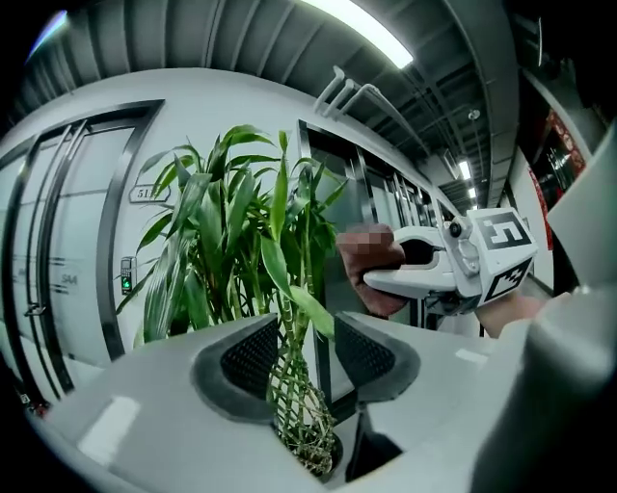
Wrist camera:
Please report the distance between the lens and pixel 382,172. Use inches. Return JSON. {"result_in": 65.1}
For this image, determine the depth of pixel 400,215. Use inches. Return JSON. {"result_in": 65.1}
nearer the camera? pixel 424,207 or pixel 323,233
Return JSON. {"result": "pixel 323,233"}
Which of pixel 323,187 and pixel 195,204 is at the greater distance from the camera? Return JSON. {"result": "pixel 323,187"}
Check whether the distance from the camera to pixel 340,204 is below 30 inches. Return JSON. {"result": false}
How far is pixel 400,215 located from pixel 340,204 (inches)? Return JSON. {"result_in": 39.7}
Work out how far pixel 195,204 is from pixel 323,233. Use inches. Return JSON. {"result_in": 12.1}
